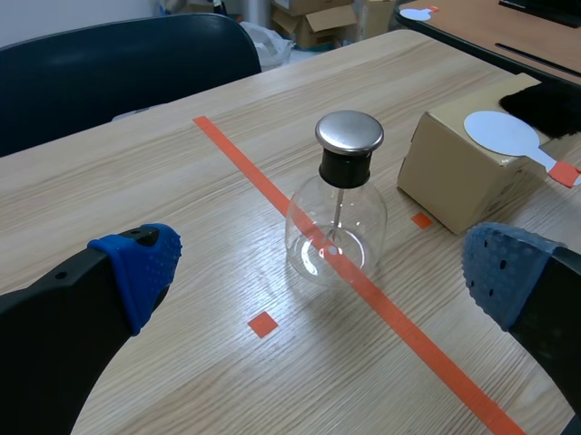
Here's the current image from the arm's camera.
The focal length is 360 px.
1. What is the distance between the camera and the spot at column 257, row 350, in cm?
30.4 centimeters.
2. distance camera the spot at column 257, row 177
[cm]
43.6 centimeters.
3. From the spot at column 439, row 139, how far is the spot at column 452, row 288, in cm?
15.0 centimeters.
4. What's the distance between the spot at column 257, row 177 and the spot at column 257, row 350, in cm?
21.2 centimeters.
